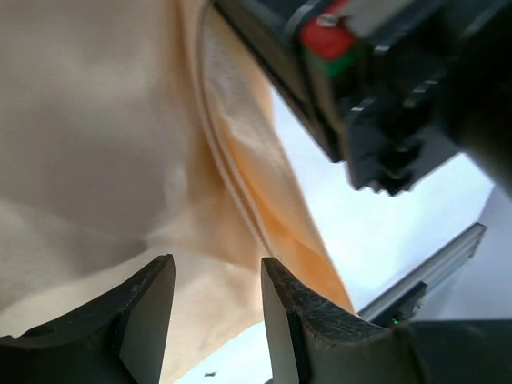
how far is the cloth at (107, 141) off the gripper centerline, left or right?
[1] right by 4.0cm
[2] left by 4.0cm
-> [2]
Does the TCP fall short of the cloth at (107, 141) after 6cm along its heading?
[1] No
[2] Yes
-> [1]
